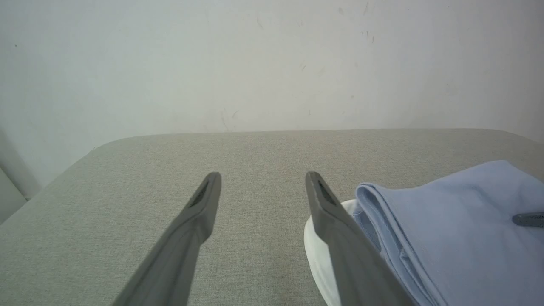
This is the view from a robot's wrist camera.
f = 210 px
- Looking at this photo, is the point at (101, 249) or the pale wall seen at (255, 63) farther from where the picture was taken?
= pale wall seen at (255, 63)
- If I'm looking through this camera, how far away is the point at (101, 205) (millimeters)? No need to be exact. Leave out the unit.
= 280
- Give me the direct distance from the pale wall seen at (255, 63) to the point at (352, 60). (in millimeters) No need to be exact. Leave out the unit.
= 268
- Compute the depth of the point at (192, 130) in camera coordinates. (in millimeters) No need to be exact. Leave out the unit.
= 667
- If you stretched a string from the point at (101, 205) straight to the point at (87, 31), how long would it be (millimeters)? No need to be exact. Leave out the unit.
= 508
- Order the point at (123, 153) and the point at (87, 31) by distance to the camera: which is closest?
= point at (123, 153)
- Which object, the point at (352, 60) or the point at (231, 178), has more distance to the camera?
= point at (352, 60)
